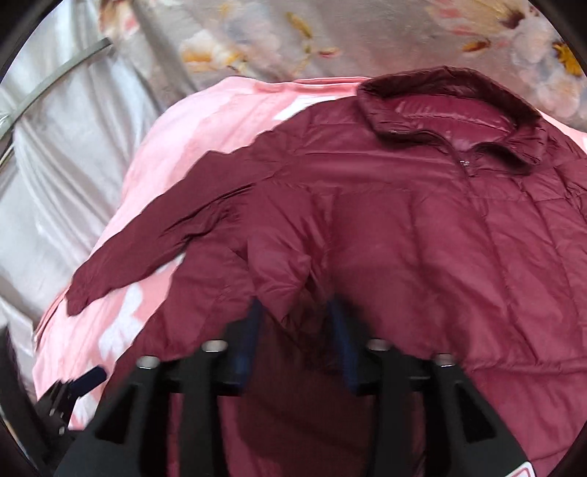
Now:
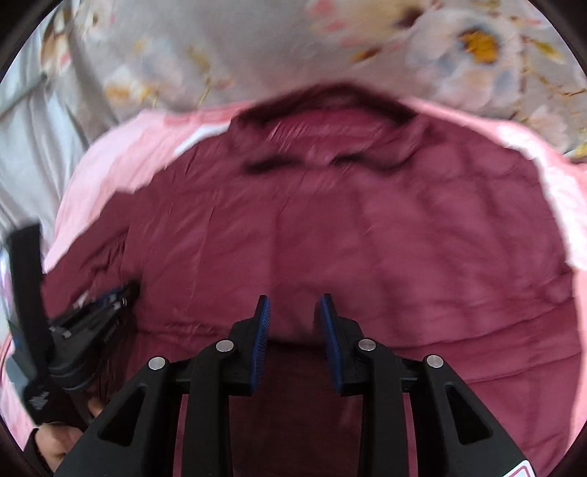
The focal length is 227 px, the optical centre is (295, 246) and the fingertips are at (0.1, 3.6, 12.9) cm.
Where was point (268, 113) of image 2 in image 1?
[392, 88]
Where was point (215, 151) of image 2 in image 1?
[339, 117]
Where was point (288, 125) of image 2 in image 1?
[416, 104]
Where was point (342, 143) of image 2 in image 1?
[475, 132]
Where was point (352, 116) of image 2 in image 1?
[475, 106]
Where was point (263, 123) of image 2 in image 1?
[386, 98]
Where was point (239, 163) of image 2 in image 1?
[374, 133]
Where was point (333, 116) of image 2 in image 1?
[458, 103]
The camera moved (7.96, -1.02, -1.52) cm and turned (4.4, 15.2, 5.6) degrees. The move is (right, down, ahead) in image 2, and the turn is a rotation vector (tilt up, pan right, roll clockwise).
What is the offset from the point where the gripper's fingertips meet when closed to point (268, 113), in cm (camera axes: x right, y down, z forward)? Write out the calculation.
Same point in image 1: (392, 88)
Lens distortion: too large to triangulate
Depth by eye ≈ 26.7 cm
Right of the camera ≈ -3.7 cm
Down from the camera ≈ -18.1 cm
From the fingertips = (right, down, depth) - fingertips = (-3.7, -18.1, 26.7) - (0.1, 3.6, 12.9) = (-3.8, -21.7, 13.8) cm
Would the fingertips close on that exact spot? no
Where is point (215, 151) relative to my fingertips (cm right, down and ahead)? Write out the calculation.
Same point in image 1: (339, 117)
Lens distortion: too large to triangulate
Depth by eye ≈ 28.2 cm
Right of the camera ≈ -11.2 cm
Down from the camera ≈ -13.3 cm
From the fingertips = (right, down, depth) - fingertips = (-11.2, -13.3, 28.2) - (0.1, 3.6, 12.9) = (-11.3, -16.9, 15.3) cm
Would the fingertips close on that exact spot? no
